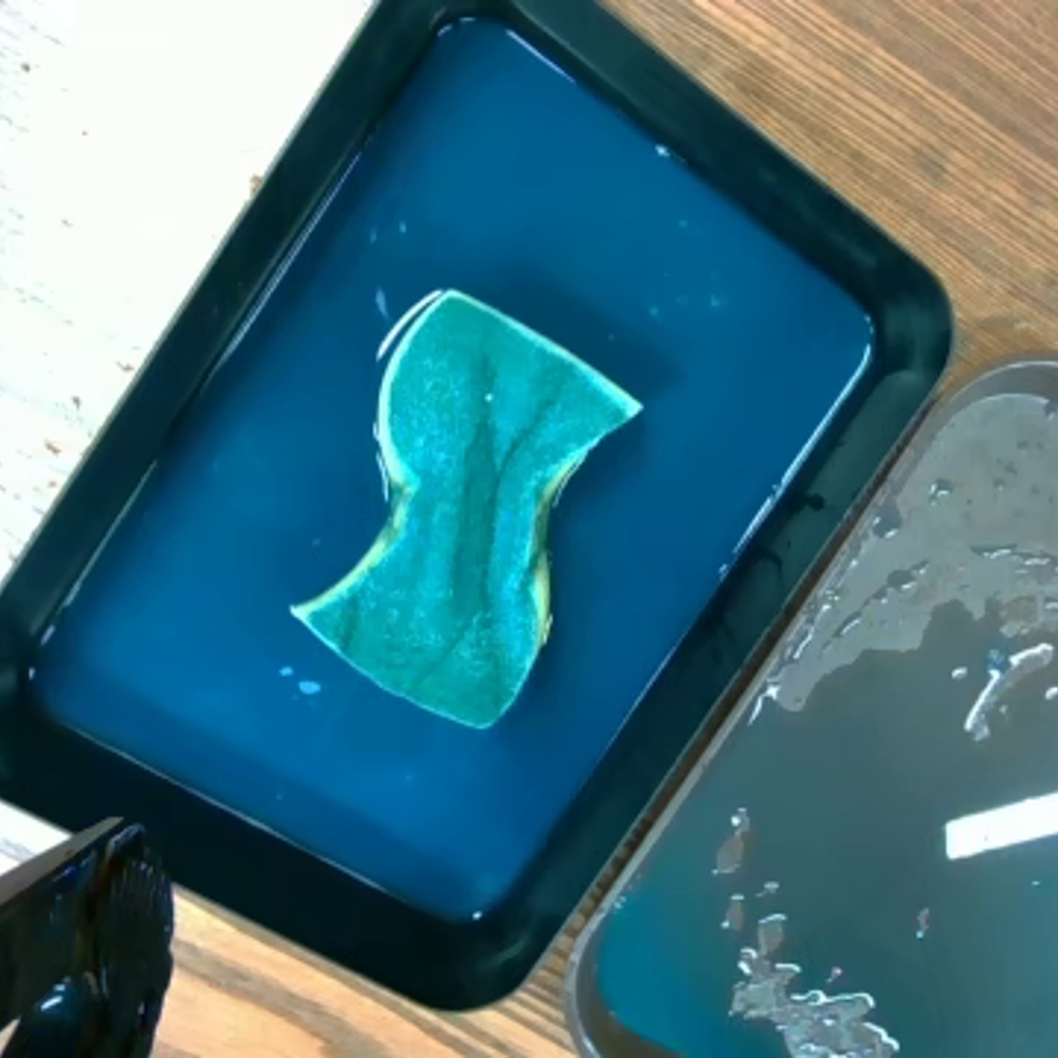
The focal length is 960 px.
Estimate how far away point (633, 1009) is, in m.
0.344
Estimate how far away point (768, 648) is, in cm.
33.1
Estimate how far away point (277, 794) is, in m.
0.307
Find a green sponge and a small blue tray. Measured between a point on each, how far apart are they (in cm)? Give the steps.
Green sponge: pixel (471, 504), depth ≈ 27.4 cm
Small blue tray: pixel (86, 733), depth ≈ 29.3 cm
Offset across the image ≈ 14.1 cm
Depth offset = 29.3 - 27.4 = 1.9 cm
Straight-line distance = √(offset across the image² + depth offset²) = √(14.1² + 1.9²) = 14.2 cm
